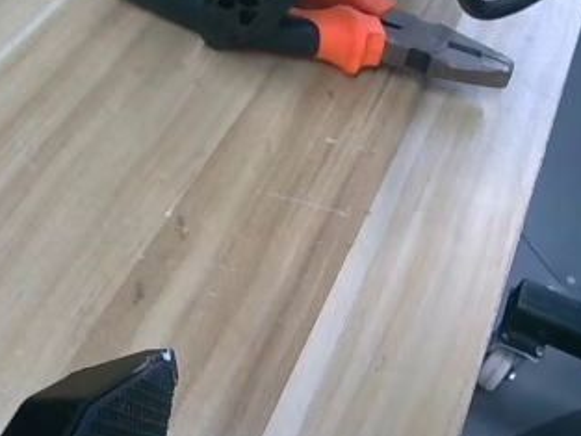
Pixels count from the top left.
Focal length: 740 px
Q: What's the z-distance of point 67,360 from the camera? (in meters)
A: 0.205 m
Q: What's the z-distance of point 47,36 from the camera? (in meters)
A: 0.280 m
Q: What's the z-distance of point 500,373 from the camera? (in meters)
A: 0.987 m
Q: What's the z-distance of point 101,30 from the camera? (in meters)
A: 0.286 m
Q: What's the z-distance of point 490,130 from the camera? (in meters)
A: 0.289 m
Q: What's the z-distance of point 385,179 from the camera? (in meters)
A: 0.265 m
